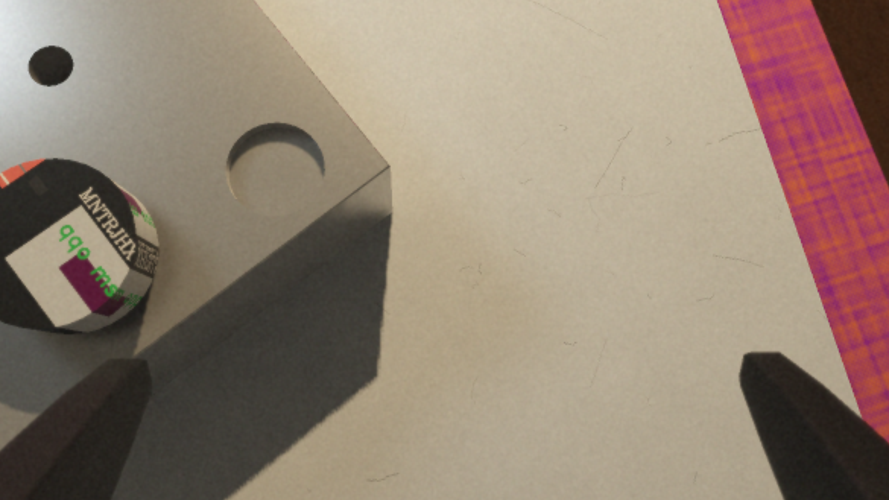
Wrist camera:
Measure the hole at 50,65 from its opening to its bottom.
1.7 centimetres
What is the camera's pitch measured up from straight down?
11 deg
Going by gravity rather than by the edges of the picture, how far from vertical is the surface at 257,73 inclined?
90 deg
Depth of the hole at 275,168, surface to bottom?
0.4 centimetres
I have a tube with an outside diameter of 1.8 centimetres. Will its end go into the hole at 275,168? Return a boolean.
true
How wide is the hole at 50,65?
1.2 centimetres
